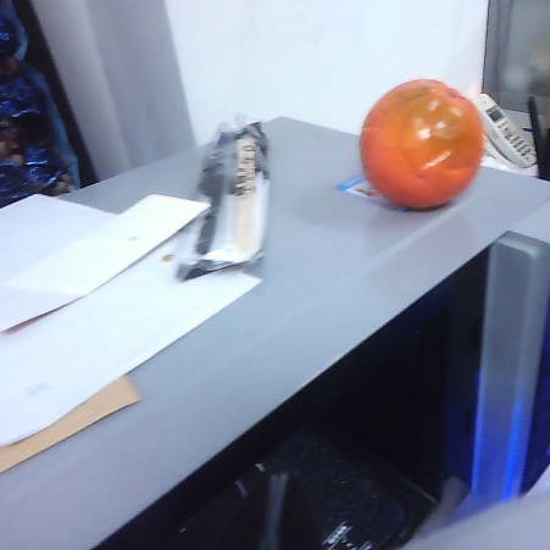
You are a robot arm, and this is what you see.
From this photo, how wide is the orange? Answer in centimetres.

7.3 cm.

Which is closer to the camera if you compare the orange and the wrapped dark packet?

The orange.

